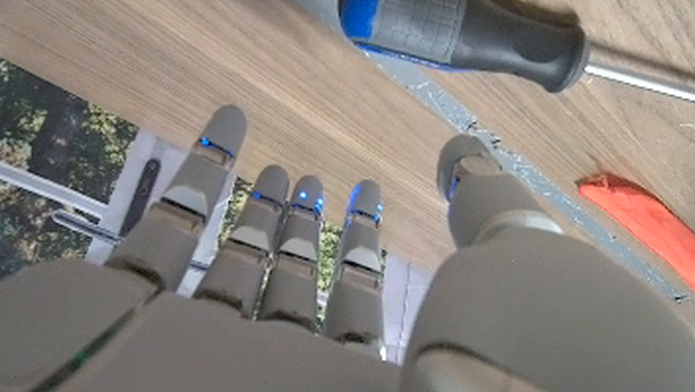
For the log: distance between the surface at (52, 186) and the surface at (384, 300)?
385 millimetres
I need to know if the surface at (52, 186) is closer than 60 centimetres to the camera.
Yes
